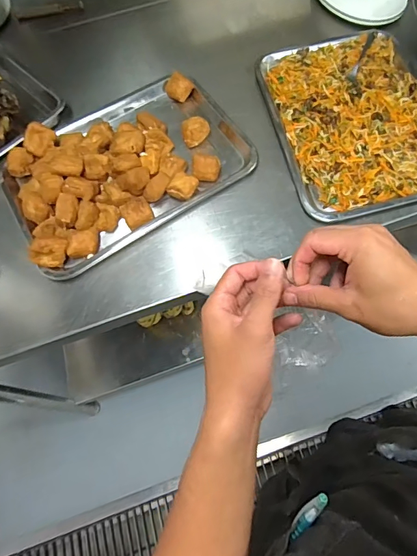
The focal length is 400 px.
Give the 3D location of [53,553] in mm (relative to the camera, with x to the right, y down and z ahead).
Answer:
(-460, 831, 1403)

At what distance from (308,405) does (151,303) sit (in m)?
0.915

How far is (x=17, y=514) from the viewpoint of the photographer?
142.7 centimetres

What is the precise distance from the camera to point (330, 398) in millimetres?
1378

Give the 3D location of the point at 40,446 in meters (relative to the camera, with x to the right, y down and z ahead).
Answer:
(-0.531, 0.533, 1.447)

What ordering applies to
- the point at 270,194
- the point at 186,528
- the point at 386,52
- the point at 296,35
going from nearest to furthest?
the point at 186,528 < the point at 270,194 < the point at 386,52 < the point at 296,35

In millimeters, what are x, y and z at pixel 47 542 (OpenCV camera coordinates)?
(-483, 804, 1411)

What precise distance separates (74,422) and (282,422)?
687 mm

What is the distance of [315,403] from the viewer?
1383 millimetres

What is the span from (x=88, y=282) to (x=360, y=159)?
51.9cm

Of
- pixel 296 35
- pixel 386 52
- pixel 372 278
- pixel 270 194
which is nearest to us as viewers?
pixel 372 278

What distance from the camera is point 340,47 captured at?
0.802 m

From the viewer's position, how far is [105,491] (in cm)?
143.8

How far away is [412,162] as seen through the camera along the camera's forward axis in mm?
674

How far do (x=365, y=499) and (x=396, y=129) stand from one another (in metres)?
0.614

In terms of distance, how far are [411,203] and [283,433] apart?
0.984 m

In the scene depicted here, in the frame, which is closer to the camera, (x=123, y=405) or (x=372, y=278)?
(x=372, y=278)

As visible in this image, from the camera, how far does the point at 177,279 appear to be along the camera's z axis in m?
0.685

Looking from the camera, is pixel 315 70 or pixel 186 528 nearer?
pixel 186 528

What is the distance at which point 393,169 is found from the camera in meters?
0.659

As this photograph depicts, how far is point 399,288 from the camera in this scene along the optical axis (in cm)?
29.2

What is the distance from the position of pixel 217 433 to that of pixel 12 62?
3.186 ft
